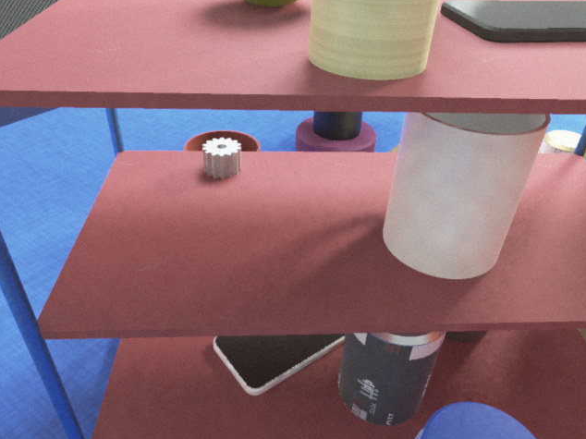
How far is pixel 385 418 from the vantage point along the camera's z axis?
1.269 feet

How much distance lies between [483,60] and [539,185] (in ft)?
0.75

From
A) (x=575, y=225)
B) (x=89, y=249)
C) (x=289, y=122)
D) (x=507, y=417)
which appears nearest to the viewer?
(x=507, y=417)

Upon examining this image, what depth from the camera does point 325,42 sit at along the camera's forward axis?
0.22 metres

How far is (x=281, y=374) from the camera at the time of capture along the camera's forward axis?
42.4cm

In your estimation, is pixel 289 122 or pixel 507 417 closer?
pixel 507 417

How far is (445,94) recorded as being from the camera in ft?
0.69

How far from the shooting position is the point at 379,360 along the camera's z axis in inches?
13.76

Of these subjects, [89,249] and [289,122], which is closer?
[89,249]

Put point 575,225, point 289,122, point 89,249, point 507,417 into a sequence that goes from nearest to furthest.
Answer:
point 507,417, point 89,249, point 575,225, point 289,122

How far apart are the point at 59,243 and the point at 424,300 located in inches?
18.03

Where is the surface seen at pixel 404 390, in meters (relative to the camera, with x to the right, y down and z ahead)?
(0.085, 0.130, 0.365)

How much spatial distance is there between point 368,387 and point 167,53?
27.9 centimetres

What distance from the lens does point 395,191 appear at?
332mm

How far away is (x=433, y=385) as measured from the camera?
43.1cm

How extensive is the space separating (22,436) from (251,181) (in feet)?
0.92

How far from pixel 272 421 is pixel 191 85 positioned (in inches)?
11.65

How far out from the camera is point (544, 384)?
437 millimetres

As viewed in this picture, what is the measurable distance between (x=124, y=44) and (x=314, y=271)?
0.598 ft

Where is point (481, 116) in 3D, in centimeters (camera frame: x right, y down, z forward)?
(13.4, -7.3, 34.2)

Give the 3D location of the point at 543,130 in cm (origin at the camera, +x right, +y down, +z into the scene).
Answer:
(14.5, -5.1, 27.7)

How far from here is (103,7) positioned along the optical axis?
12.13 inches

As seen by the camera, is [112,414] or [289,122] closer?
[112,414]
